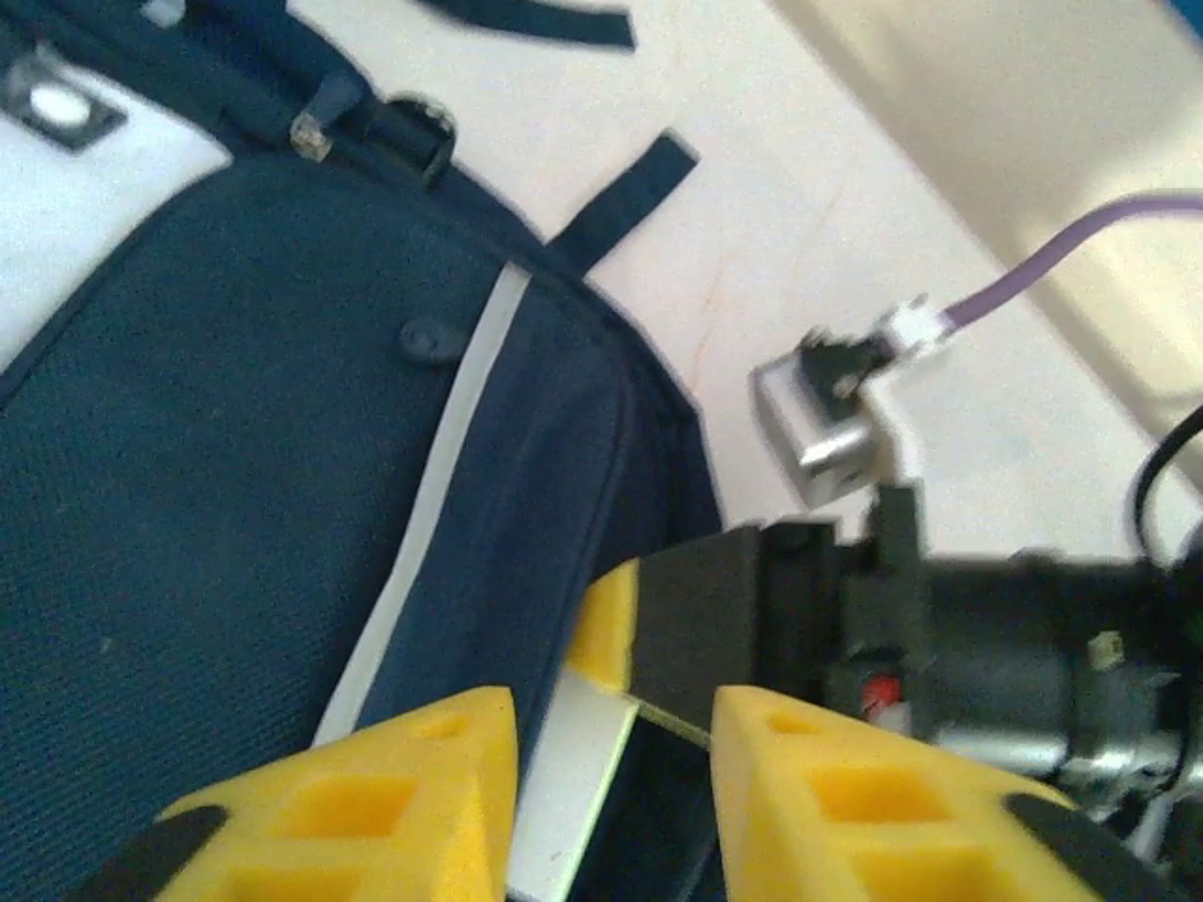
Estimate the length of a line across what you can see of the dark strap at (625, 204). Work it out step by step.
Actual size ≈ 2.2 cm
Endpoints: (609, 186), (641, 221)
Size in pixels = √((641 − 609)² + (221 − 186)²) = 47 px
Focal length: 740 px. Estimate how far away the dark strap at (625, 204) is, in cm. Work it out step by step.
Depth = focal length × actual size / size in pixels = 740 × 2.2 / 47 = 34.6 cm
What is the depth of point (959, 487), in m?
0.400
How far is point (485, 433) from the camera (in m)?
0.224
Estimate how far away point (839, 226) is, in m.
0.425
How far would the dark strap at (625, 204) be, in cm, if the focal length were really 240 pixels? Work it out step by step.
Depth = focal length × actual size / size in pixels = 240 × 2.2 / 47 = 11.2 cm
